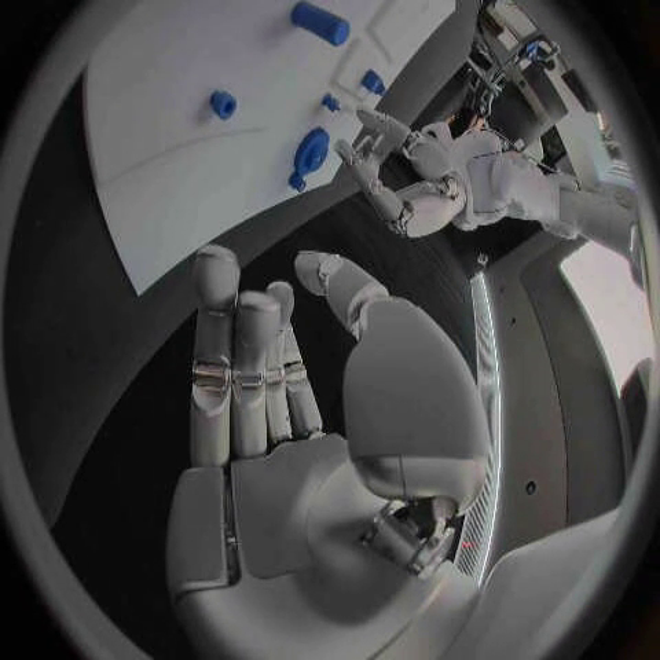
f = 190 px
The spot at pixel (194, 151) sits 3.7 inches from the camera.
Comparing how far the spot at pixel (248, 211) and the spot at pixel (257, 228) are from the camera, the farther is the spot at pixel (257, 228).
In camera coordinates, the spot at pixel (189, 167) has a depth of 3.9 inches.
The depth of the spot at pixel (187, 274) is 7.9 inches.
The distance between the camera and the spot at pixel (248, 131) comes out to 4.8 inches.
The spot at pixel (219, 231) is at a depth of 7.6 inches.
